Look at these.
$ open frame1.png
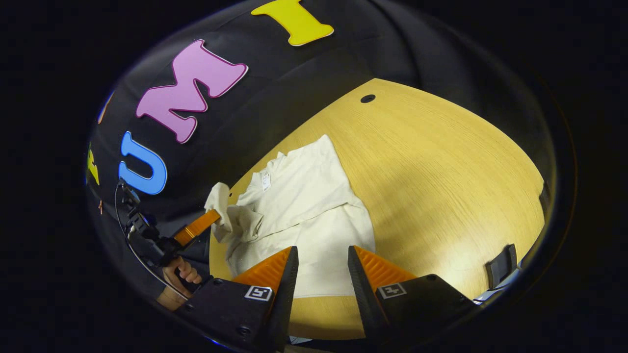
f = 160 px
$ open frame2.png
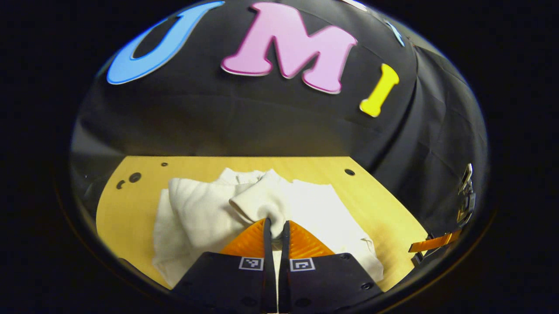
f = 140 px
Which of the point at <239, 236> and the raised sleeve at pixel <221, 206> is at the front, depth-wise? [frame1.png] The raised sleeve at pixel <221, 206>.
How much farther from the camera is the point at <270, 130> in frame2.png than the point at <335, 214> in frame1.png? 0.151 m.
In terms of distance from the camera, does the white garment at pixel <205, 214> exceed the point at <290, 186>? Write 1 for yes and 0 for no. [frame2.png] 0
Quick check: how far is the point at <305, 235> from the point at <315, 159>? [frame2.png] About 0.533 m.
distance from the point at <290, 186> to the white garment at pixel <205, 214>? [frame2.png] About 0.288 m.
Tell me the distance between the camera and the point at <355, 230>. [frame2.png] About 0.290 m.
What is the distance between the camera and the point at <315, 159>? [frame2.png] About 0.610 m.
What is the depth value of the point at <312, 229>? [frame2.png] About 0.290 m.
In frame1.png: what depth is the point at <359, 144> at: About 0.359 m.
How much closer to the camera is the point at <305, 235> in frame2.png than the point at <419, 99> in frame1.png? 0.201 m.
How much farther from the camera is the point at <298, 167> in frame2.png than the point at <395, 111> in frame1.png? 0.191 m.
